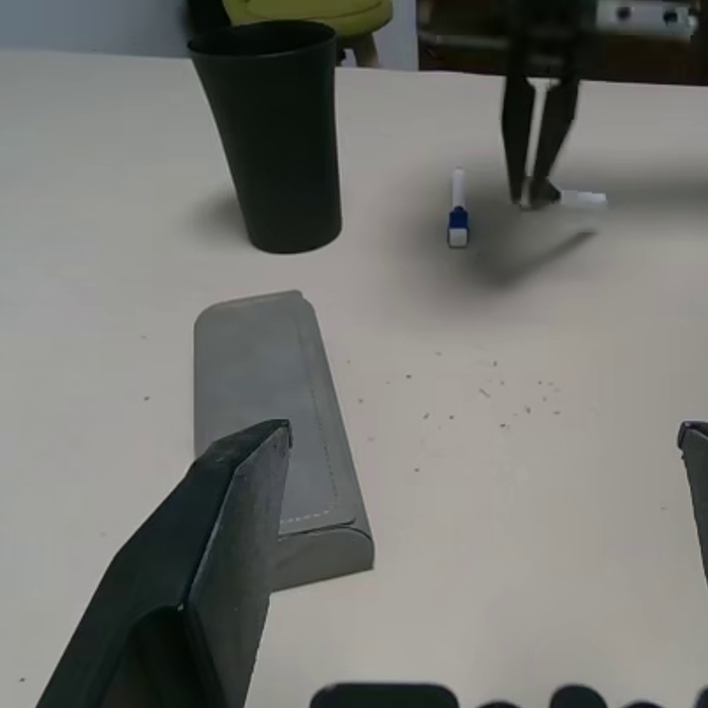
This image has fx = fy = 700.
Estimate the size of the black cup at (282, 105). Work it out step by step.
Actual size: about 13.2 cm
Endpoints: (256, 23), (325, 241)
Size in pixels = sqrt((325 - 256)^2 + (241 - 23)^2) = 229 px
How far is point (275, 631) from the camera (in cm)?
22.5
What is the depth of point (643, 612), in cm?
22.4
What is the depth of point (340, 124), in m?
0.61
